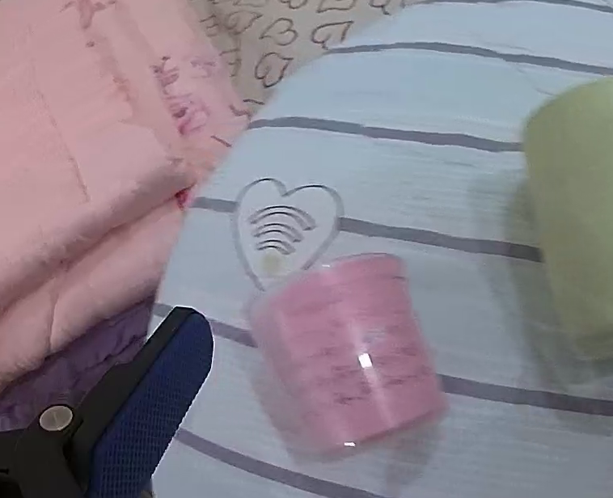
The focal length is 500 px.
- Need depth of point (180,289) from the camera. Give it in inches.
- 10.9 in or so.
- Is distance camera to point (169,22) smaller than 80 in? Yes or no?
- Yes.
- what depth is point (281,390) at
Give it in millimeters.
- Somewhere near 188 mm.
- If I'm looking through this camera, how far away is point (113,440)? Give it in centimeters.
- 7.8 cm or so.
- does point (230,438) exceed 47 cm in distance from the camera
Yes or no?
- No.
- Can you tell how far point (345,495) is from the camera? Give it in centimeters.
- Depth: 20.1 cm.
